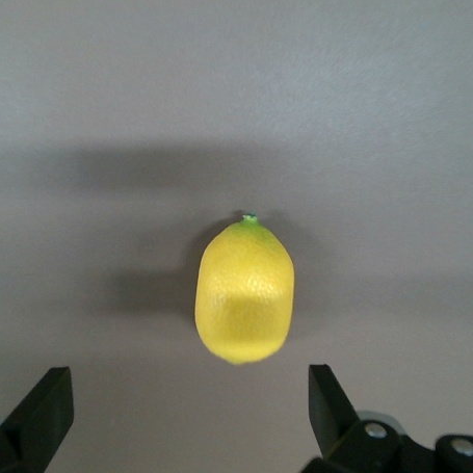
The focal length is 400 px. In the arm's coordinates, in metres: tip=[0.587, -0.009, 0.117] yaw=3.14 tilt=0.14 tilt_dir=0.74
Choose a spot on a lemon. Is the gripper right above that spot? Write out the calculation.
Lemon: at (245, 290)
Where the gripper would land: (211, 299)
Gap right in the image ≈ 0.020 m
Gap up in the image ≈ 0.006 m
Image right, in the arm's axes = (cos(yaw), sin(yaw)) = (cos(3.14), sin(3.14)) = (-1.000, 0.002)
Image up, in the arm's axes = (-sin(yaw), cos(yaw)) = (-0.002, -1.000)
Move = gap right × image right + gap up × image up = 0.020 × (-1.000, 0.002) + 0.006 × (-0.002, -1.000) = (-0.020, -0.006) m
New position = tip + move = (0.587, -0.009) + (-0.020, -0.006) = (0.567, -0.015) m
Length of the move = √((-0.020)² + (-0.006)²) = 0.021 m
Lined up (within 0.02 m)? 0.021 ≥ 0.02, so no
